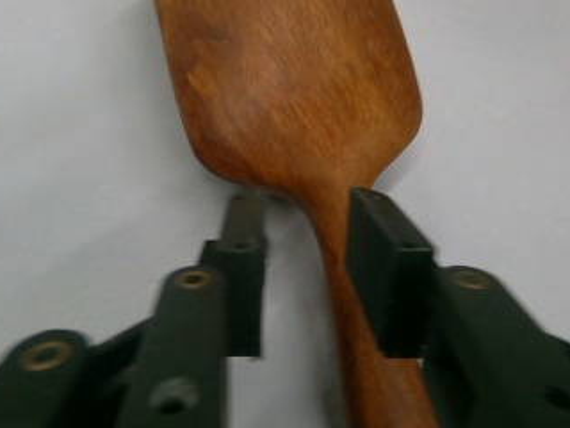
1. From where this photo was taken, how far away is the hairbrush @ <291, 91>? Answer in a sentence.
I'd estimate 102 millimetres.
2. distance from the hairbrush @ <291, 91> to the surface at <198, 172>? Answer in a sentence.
That's roughly 59 millimetres.
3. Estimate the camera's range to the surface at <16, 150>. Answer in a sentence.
I'd say 137 millimetres.
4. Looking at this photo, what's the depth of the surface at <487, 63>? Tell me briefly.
187 millimetres from the camera.
